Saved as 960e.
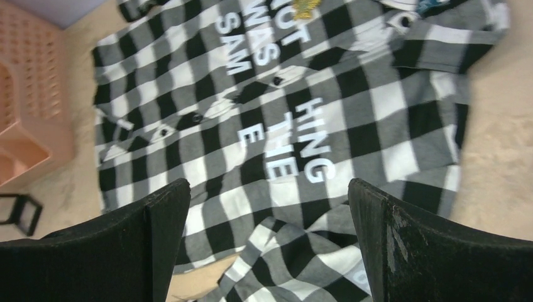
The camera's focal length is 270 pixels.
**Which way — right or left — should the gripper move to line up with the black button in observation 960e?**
right

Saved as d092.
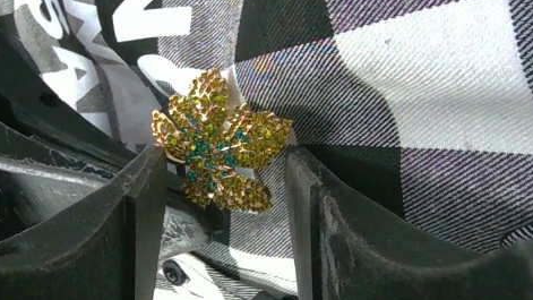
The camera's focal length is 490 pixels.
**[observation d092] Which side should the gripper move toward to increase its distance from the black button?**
right

